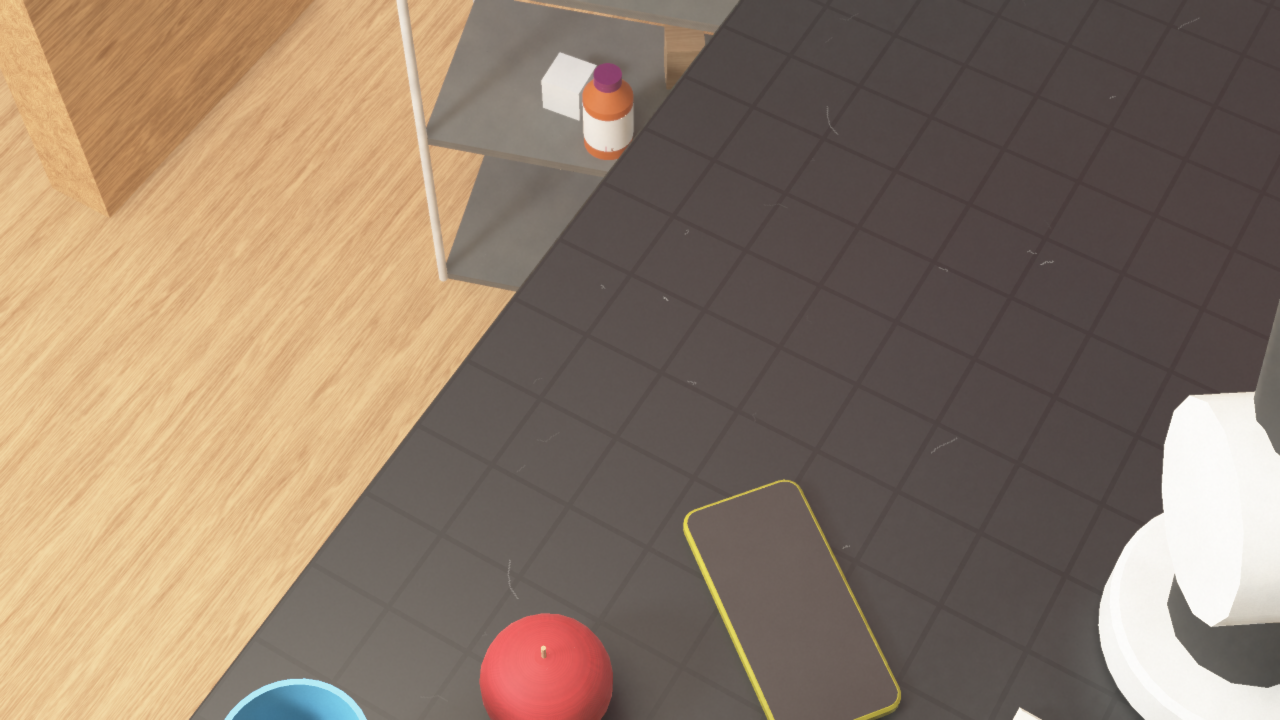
Input: Give the depth of the point at (586, 647) relative to the camera. No need to be exact. Answer in a sentence.
Output: The depth is 924 mm.
Input: Depth estimate for the phone at (790, 608), please. No need to be exact. Answer in a sentence.
Output: It's 990 mm away.
Input: Need the farther of the point at (1222, 582) and the point at (229, 658) from the camera. Answer in a sentence.
Output: The point at (229, 658) is the farther one.
Input: nearer the camera? the point at (656, 230) or the point at (391, 158)
Tell me briefly.
Output: The point at (656, 230), I think.
Input: What distance is the point at (768, 234) from the camera at? No need to be exact. Answer in a sentence.
Output: That's 1135 mm.
Input: If you stretched a string from the phone at (790, 608) straight to the point at (1147, 481), how long would it be? No need to be exact. Tell me briefly.
Output: Roughly 225 mm in a straight line.
Input: Compute the depth of the point at (1147, 481) in camera coordinates. No need to be exact. Tell me briefly.
Output: Somewhere near 1042 mm.
Input: I want to know how far the point at (229, 658) is from the point at (768, 234). No need to be exact. Tell me briefly.
Output: About 1052 mm, straight-line.
